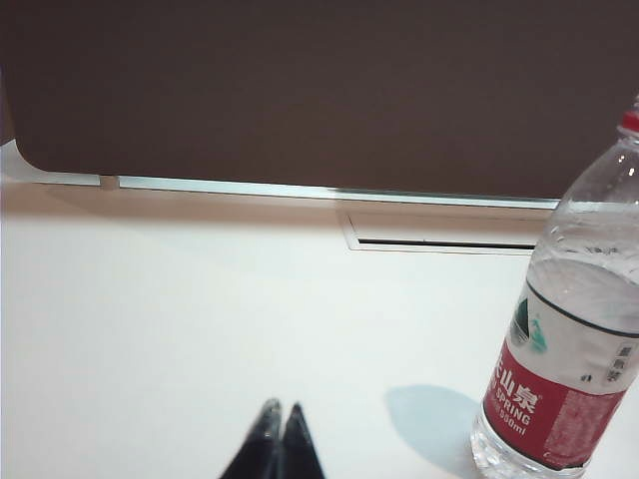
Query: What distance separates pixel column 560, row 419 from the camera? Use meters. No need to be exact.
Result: 0.23 meters from the camera.
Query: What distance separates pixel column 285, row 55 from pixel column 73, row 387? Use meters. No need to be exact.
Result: approx 0.42 meters
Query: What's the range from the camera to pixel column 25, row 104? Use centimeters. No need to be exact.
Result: Pixel column 25, row 104 sits about 54 centimeters away.
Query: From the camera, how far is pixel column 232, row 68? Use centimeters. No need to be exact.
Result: Pixel column 232, row 68 sits about 55 centimeters away.
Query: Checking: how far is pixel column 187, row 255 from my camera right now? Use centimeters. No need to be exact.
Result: Pixel column 187, row 255 sits about 47 centimeters away.
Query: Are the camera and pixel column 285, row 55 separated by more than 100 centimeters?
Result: no
